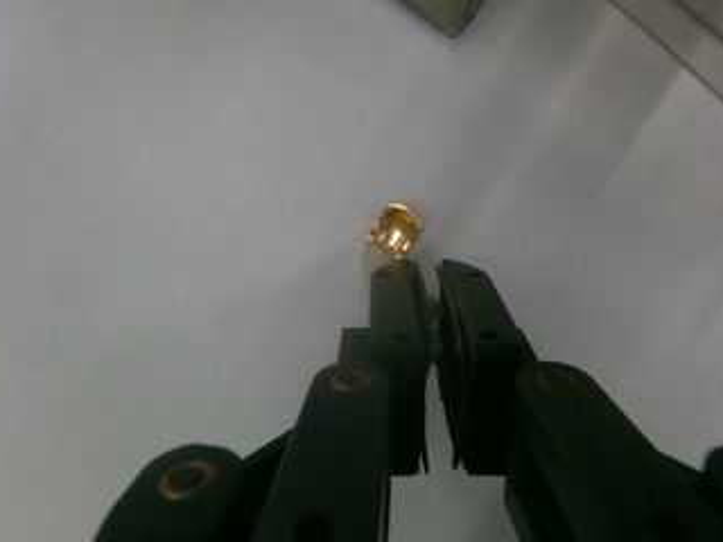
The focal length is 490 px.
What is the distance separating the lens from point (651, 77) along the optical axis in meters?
0.108

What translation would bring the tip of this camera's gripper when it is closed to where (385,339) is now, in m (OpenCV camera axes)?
(-0.010, 0.003, -0.038)

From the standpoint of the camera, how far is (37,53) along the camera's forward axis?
0.108 metres

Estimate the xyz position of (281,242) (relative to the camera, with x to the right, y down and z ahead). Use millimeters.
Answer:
(-18, -6, 112)

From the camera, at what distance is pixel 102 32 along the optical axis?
108 millimetres

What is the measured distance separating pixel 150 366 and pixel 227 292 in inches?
0.98

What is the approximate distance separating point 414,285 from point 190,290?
0.054 metres

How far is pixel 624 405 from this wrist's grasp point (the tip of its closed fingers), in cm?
5.5

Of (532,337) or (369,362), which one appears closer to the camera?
(369,362)

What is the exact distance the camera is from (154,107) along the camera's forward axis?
0.358ft

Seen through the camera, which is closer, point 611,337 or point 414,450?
point 414,450

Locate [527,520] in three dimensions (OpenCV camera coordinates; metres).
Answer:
(0.024, 0.036, 0.069)

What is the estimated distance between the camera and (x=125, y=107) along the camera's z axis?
10.9cm

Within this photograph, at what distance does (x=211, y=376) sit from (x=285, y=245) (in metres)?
0.035

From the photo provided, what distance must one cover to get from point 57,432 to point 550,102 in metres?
0.136

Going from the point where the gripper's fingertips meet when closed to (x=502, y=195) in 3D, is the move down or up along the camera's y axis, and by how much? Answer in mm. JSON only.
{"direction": "up", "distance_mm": 25}

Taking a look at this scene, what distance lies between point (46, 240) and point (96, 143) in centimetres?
2.5

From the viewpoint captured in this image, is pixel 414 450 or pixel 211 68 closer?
pixel 414 450

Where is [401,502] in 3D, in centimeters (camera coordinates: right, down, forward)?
(1.0, 5.5, 11.6)

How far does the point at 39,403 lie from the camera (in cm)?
11.5

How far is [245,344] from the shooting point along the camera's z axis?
11.4 cm

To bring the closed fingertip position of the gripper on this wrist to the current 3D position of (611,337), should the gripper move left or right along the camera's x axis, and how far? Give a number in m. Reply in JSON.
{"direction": "right", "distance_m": 0.045}

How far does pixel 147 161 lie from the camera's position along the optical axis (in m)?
0.110

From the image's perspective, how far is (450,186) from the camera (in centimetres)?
11.0

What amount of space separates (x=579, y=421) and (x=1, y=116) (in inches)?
5.05
